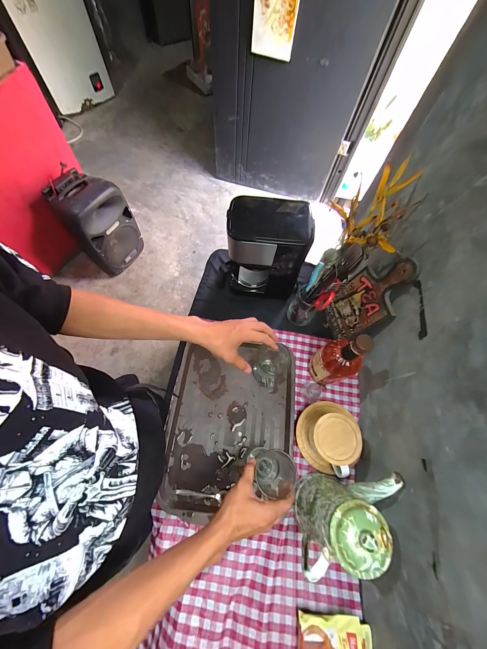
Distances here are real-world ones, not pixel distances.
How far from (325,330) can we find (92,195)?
1.15 metres

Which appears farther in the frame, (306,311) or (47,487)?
(306,311)

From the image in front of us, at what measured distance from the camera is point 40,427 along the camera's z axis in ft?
0.74

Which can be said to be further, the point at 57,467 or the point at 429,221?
the point at 429,221

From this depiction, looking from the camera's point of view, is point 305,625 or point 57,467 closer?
point 57,467

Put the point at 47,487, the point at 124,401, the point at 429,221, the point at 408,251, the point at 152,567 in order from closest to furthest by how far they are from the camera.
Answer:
1. the point at 47,487
2. the point at 152,567
3. the point at 124,401
4. the point at 429,221
5. the point at 408,251

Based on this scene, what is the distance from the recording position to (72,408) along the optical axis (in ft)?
0.83

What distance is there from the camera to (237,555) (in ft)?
1.60

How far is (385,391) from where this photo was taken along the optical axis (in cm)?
52.8

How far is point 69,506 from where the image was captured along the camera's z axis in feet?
0.89

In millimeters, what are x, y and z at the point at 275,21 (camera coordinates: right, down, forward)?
(154, -1440, 1157)

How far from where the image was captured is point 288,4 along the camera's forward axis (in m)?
1.08

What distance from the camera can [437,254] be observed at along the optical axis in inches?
17.63

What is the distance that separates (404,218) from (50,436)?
0.75 meters

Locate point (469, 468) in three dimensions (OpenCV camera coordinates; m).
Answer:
(0.296, 0.189, 0.320)

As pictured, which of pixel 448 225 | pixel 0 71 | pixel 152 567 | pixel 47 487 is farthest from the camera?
pixel 0 71

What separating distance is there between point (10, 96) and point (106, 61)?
103.0 cm

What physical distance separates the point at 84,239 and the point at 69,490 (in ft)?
4.06

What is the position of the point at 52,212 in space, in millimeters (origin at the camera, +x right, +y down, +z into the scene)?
(-854, -501, 1090)

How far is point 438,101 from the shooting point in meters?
0.54

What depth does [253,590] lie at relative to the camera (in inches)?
18.34

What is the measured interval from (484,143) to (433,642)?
73.7 centimetres

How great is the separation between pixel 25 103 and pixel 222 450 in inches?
54.77
